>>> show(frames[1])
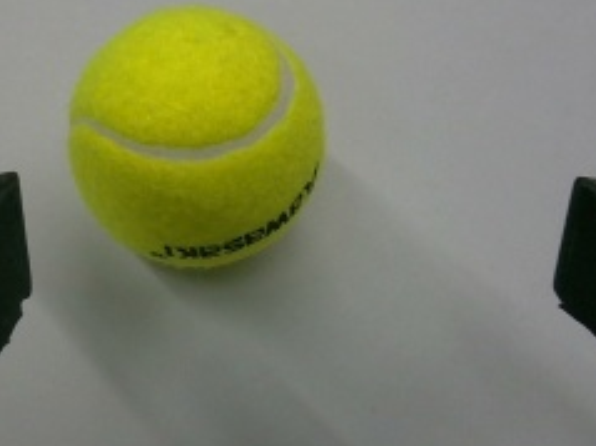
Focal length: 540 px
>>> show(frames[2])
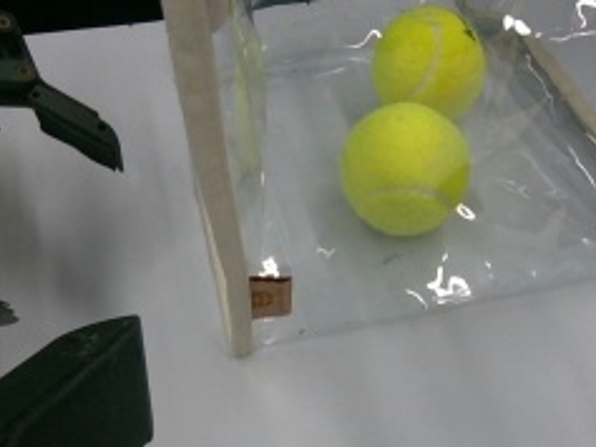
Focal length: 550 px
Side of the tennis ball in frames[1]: left.
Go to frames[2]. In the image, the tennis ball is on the right.
